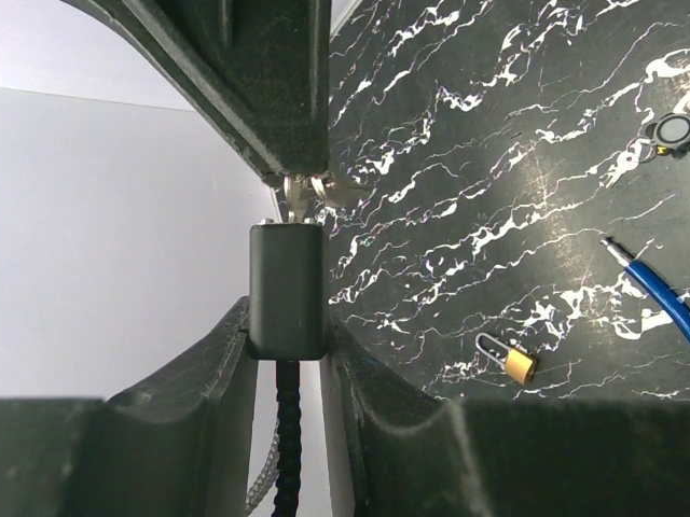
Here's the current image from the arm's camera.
The spot at pixel (45, 77) appears at a camera distance of 27.8 inches.
The image puts the spot at pixel (176, 413) at a depth of 2.6 inches.
Relative to the camera, the spot at pixel (226, 255) sits at a depth of 32.6 inches.
Measured from the camera, the spot at pixel (99, 139) is 30.2 inches away.
The spot at pixel (22, 138) appears at a camera distance of 27.2 inches.
The vector from the spot at pixel (45, 77) to the spot at pixel (176, 413) has a length of 33.5 inches.
